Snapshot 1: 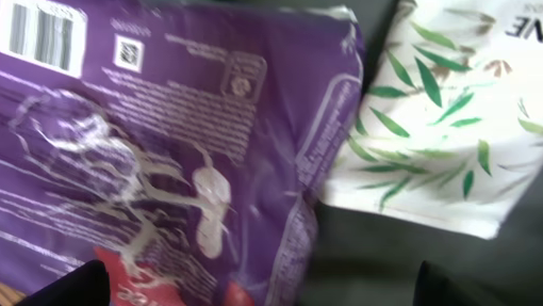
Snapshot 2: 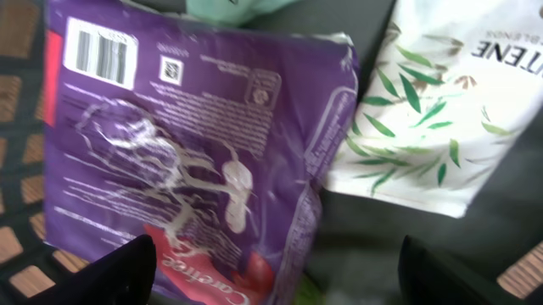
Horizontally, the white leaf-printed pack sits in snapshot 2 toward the right.
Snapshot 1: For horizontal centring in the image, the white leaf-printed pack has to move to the left.
